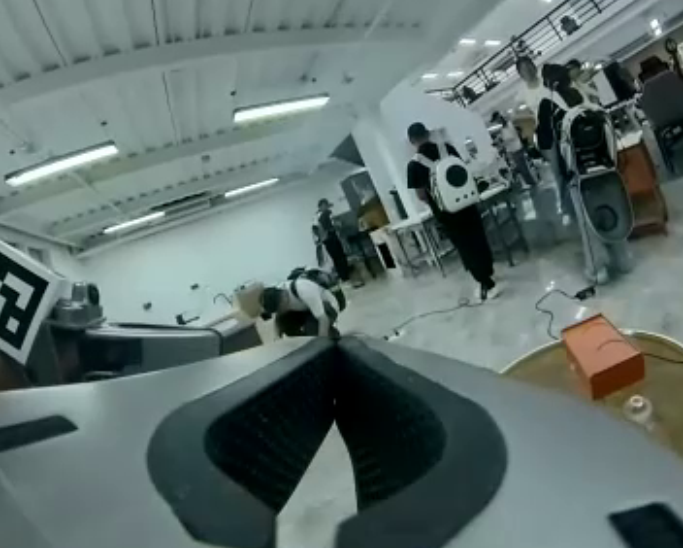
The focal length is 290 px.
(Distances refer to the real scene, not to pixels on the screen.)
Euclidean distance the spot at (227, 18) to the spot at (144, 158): 8 feet
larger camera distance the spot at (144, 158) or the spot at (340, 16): The spot at (144, 158)
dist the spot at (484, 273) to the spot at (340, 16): 9 feet
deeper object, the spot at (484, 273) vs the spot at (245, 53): The spot at (484, 273)
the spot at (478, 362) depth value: 6 feet
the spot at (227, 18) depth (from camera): 5 feet
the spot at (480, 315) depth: 8 feet
